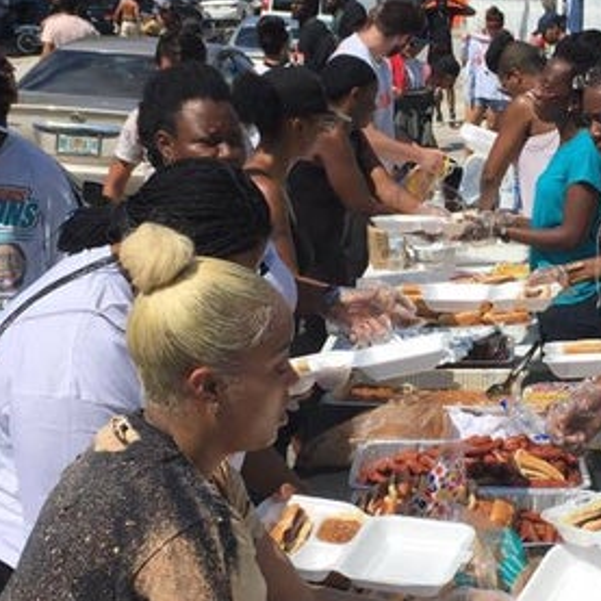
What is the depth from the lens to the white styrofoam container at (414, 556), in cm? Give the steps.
Opposite edges: (346, 548), (471, 560)
Real size across the view: about 28.7 cm
Size in the image = sqrt((471 - 346)^2 + (560 - 548)^2) = 126 px
Focal length: about 1230 px
Distance from the camera = focal length * real size / size in the image = 1230 * 28.7 / 126 = 280.2 cm
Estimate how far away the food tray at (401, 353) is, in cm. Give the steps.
Opposite edges: (351, 364), (450, 351)
Real size across the view: about 35.1 cm
Size in the image = sqrt((450 - 351)^2 + (364 - 351)^2) = 100 px
Distance from the camera = focal length * real size / size in the image = 1230 * 35.1 / 100 = 431.7 cm
